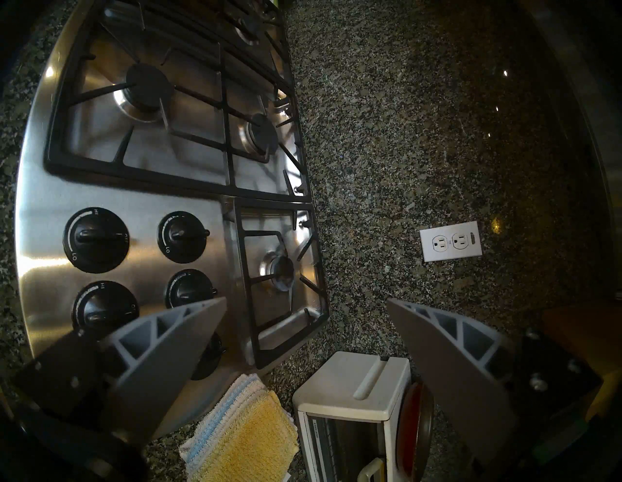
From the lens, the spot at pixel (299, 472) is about 390 mm away.
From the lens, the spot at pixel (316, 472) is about 386 mm away.
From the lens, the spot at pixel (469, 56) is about 411 mm away.
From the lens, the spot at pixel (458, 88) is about 434 mm away.
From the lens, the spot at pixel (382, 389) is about 398 mm away.
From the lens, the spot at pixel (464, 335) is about 72 mm away.
